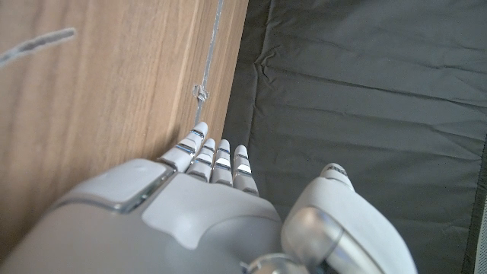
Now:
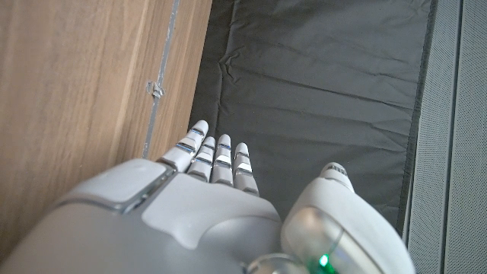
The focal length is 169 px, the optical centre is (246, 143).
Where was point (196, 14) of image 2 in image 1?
[235, 15]
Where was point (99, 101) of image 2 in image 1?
[155, 107]
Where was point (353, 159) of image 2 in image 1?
[408, 167]
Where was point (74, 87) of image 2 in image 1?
[136, 93]
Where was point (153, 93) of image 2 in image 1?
[198, 97]
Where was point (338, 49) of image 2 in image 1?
[390, 40]
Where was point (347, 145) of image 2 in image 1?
[400, 151]
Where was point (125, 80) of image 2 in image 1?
[176, 84]
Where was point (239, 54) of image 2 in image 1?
[275, 53]
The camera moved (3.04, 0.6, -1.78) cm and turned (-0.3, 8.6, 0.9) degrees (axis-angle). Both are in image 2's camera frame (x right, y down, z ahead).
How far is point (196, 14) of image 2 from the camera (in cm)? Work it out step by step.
In image 1: (235, 15)
Lens distortion: small, but non-square pixels can throw off triangulation
Depth ≈ 40.1 cm
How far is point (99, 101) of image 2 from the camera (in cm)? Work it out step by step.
In image 1: (155, 107)
Lens distortion: small
With the camera's turn undone = (155, 107) rotated by (0.3, -8.6, -0.9) degrees = (118, 104)
Disparity in x = 118 - 99 = 19 px
Pixels from centre = 118 - 246 = -128 px
Depth = (focal length × move right - pixels from centre × move ahead) / disparity = (169 × 3.04 - (-128) × (-1.78)) / 19 = (513.76 - 227.84) / 19 = 285.92 / 19 = 15.0 cm
